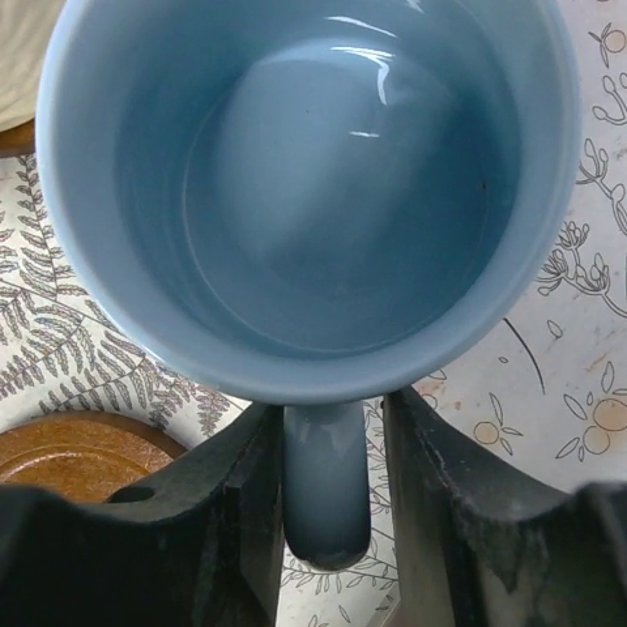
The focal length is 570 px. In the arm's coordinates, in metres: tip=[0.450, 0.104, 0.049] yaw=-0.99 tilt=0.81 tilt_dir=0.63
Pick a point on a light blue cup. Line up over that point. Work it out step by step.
Light blue cup: pixel (307, 153)
Going straight down, the gripper lands at: (339, 389)
Offset right in the picture ≈ -0.007 m
Offset up in the picture ≈ 0.060 m
Picture right, in the arm's axes = (cos(yaw), sin(yaw)) = (cos(-0.99), sin(-0.99)) = (0.549, -0.836)
Picture up, in the arm's axes = (-sin(yaw), cos(yaw)) = (0.836, 0.549)
Move = offset right × picture right + offset up × picture up = -0.007 × (0.549, -0.836) + 0.060 × (0.836, 0.549) = (0.046, 0.039) m
Goal = tip + move = (0.450, 0.104) + (0.046, 0.039) = (0.496, 0.143) m
Length of the move = √(0.046² + 0.039²) = 0.060 m
Lined up to begin with (within 0.02 m)? 0.060 ≥ 0.02, so no
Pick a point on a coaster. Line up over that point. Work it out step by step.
Coaster: pixel (81, 453)
Going straight down, the gripper lands at: (339, 389)
Offset right in the picture ≈ -0.091 m
Offset up in the picture ≈ -0.029 m
Picture right, in the arm's axes = (cos(yaw), sin(yaw)) = (cos(-0.99), sin(-0.99)) = (0.549, -0.836)
Picture up, in the arm's axes = (-sin(yaw), cos(yaw)) = (0.836, 0.549)
Move = offset right × picture right + offset up × picture up = -0.091 × (0.549, -0.836) + (-0.029) × (0.836, 0.549) = (-0.074, 0.060) m
Goal = tip + move = (0.450, 0.104) + (-0.074, 0.060) = (0.376, 0.164) m
Length of the move = √((-0.074)² + 0.060²) = 0.095 m
Lined up to begin with (within 0.02 m)? 0.095 ≥ 0.02, so no
